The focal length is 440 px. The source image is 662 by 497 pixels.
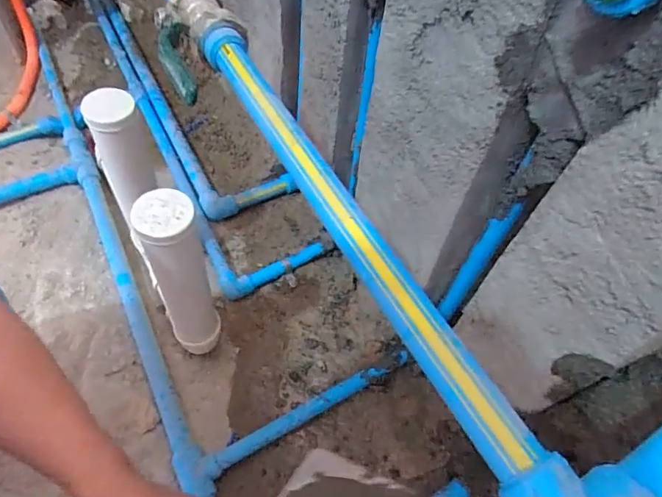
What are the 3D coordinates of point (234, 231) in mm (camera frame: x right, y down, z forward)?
(-159, -28, 722)

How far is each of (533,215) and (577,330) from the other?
9.4cm

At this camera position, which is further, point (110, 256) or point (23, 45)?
point (23, 45)

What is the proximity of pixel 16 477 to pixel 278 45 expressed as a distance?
24.98 inches

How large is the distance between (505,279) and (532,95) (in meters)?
0.154

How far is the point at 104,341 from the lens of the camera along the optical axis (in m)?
0.600

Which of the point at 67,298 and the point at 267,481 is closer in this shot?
the point at 267,481

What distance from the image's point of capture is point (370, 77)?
1.508ft

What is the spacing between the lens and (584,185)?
0.931ft

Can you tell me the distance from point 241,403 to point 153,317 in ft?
0.594

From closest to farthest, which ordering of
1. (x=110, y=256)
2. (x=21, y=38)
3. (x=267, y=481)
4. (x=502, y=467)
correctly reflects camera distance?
(x=502, y=467) → (x=267, y=481) → (x=110, y=256) → (x=21, y=38)

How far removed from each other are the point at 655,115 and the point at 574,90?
4.9 cm

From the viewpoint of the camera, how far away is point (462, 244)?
456mm

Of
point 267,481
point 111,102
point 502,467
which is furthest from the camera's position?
point 267,481

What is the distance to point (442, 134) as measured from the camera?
1.254 feet

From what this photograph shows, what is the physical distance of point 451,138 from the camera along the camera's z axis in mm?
375

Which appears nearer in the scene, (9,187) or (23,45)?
(9,187)

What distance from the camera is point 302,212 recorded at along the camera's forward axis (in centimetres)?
73.7

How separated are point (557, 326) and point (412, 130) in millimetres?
212

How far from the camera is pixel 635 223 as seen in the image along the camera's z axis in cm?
26.4

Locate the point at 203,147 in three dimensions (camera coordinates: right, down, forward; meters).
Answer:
(-0.236, -0.187, 0.814)

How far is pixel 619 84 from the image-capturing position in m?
0.241

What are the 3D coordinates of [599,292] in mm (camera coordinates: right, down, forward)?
(183, 31, 303)
